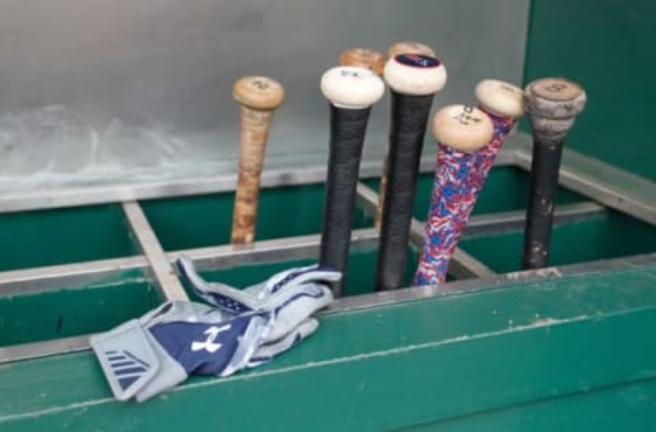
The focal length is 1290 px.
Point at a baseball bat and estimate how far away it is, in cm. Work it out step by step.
Pixel: (403, 156)
Endpoints: (387, 287), (417, 55)
Size in the image = sqrt((417 - 387)^2 + (287 - 55)^2) = 234 px
True size: about 20.7 cm
Depth = focal length * true size / size in the image = 1290 * 20.7 / 234 = 114.1 cm
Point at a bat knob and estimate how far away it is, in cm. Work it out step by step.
Pixel: (351, 86)
Endpoints: (321, 82), (384, 90)
Size in the image = sqrt((384 - 321)^2 + (90 - 82)^2) = 64 px
True size: about 5.4 cm
Depth = focal length * true size / size in the image = 1290 * 5.4 / 64 = 108.8 cm
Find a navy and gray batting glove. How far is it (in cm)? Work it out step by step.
Pixel: (212, 331)
Endpoints: (103, 369), (338, 276)
Size in the image = sqrt((338 - 103)^2 + (369 - 276)^2) = 253 px
True size: about 20.5 cm
Depth = focal length * true size / size in the image = 1290 * 20.5 / 253 = 104.5 cm
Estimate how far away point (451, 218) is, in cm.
118.0
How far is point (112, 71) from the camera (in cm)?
146.0
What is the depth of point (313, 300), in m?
1.086
